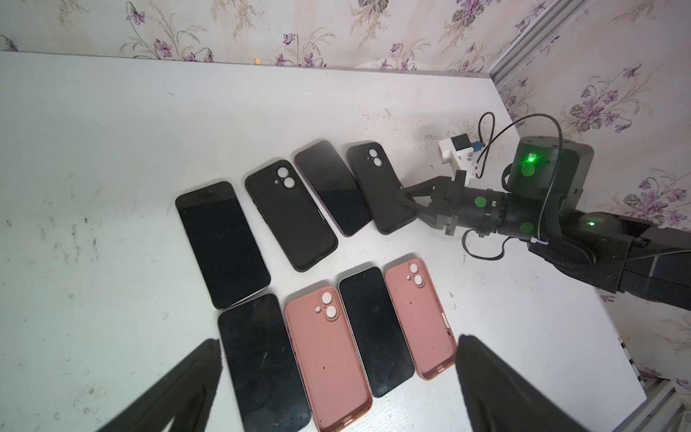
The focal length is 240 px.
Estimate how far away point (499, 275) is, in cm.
44.0
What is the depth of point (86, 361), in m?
0.245
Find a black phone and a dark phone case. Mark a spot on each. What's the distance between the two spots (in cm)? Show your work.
Black phone: at (260, 357), depth ≈ 28.6 cm
Dark phone case: at (289, 210), depth ≈ 35.4 cm
Offset across the image ≈ 16.4 cm
Depth offset = 35.4 - 28.6 = 6.8 cm
Distance = sqrt(offset across the image^2 + depth offset^2) = sqrt(16.4^2 + 6.8^2) = 17.8 cm
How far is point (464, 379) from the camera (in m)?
0.095
